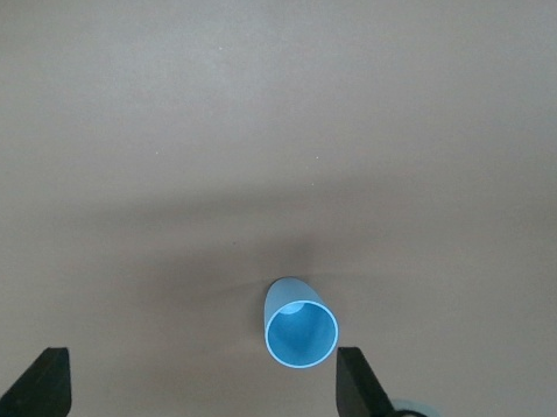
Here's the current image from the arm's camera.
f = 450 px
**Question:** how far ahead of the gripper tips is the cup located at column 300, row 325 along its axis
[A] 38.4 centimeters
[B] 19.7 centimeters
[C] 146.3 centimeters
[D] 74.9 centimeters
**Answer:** A

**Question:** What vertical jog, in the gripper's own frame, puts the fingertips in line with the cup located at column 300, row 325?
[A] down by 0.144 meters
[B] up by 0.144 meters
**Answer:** A

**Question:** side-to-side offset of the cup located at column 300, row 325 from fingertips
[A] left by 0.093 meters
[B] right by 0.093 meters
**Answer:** B

